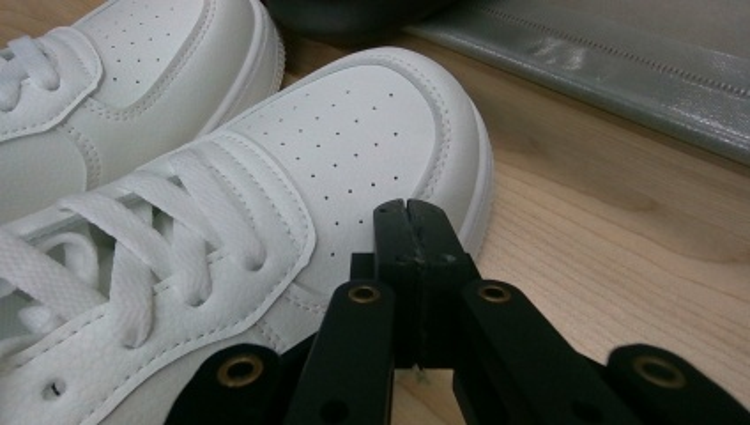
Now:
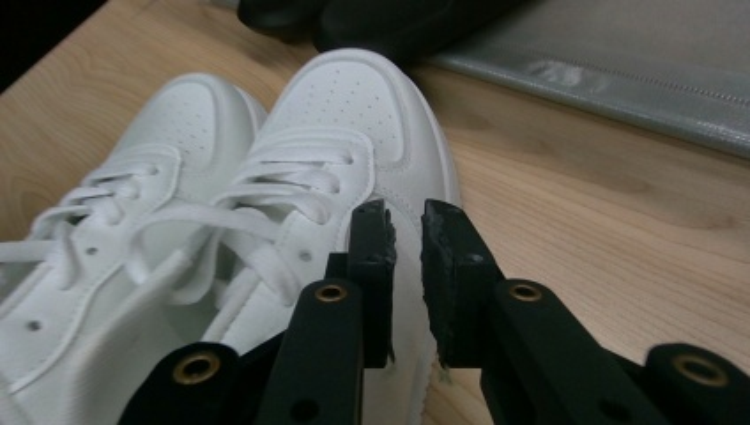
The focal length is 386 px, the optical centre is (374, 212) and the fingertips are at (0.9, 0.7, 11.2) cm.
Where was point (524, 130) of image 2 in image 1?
[513, 122]
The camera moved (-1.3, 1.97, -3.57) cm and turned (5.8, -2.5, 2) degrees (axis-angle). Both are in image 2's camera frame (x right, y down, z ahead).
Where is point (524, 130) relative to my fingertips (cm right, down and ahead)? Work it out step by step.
Same point in image 1: (513, 122)
Lens distortion: small
With the camera's turn undone = (513, 122) rotated by (-5.8, 2.5, -2) degrees = (527, 156)
Parallax in y = 156 − 130 = 26 px
Pixels from centre = 156 − 212 = -56 px
Depth = (focal length × move down − pixels from centre × move ahead) ÷ parallax = (386 × 1.97 − (-56) × (-3.57)) ÷ 26 = (760.42 − 199.92) ÷ 26 = 560.5 ÷ 26 = 21.6 cm
Right of the camera = (x − centre x) × depth ÷ focal length = (524 − 374) × 21.6 ÷ 386 = 8.4 cm
Down from the camera = (y − centre y) × depth ÷ focal length = (130 − 212) × 21.6 ÷ 386 = -4.6 cm
From the fingertips = (right, down, depth) − fingertips = (8.4, -4.6, 21.6) − (0.9, 0.7, 11.2) = (7.5, -5.3, 10.4) cm
Is that point where the fingertips would close? no
